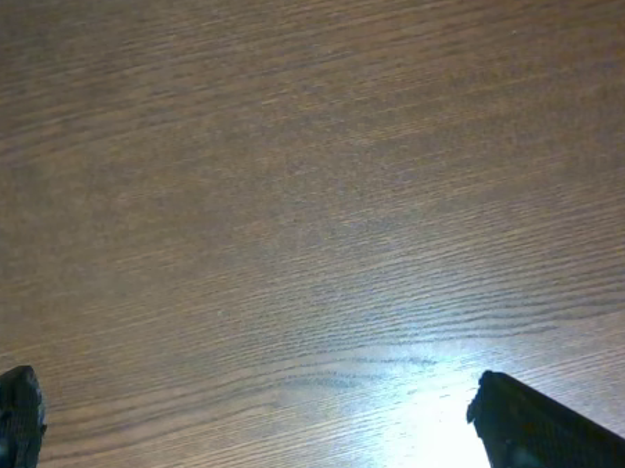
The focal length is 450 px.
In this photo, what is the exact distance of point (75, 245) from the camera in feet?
0.781

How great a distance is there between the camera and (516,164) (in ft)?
0.893

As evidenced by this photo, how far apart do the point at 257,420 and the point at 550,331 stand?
7.15 inches

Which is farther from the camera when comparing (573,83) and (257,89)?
(573,83)

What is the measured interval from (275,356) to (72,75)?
194 mm

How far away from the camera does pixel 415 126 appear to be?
0.261 meters

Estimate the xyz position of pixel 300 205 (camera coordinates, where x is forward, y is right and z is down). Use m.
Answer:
(0.255, -0.008, -0.016)

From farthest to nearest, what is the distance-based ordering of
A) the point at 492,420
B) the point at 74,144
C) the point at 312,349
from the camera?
1. the point at 312,349
2. the point at 74,144
3. the point at 492,420

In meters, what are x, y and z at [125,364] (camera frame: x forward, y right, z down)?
(0.248, -0.108, 0.075)

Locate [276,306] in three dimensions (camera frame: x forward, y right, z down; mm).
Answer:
(258, -21, 42)

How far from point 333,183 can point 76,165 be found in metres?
0.144

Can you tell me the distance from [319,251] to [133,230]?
0.106 metres

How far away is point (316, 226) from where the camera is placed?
0.846 feet

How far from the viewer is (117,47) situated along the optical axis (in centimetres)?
23.2

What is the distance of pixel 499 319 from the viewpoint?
0.279m

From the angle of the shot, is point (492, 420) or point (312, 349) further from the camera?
point (312, 349)

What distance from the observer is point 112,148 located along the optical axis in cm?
23.7

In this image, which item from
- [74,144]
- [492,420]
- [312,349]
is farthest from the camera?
[312,349]

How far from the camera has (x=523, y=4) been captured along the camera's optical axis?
0.265 meters

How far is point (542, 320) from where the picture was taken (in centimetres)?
28.3

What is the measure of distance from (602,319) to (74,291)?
0.310 m

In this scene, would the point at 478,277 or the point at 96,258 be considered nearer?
the point at 96,258

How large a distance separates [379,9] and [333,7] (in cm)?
2.6
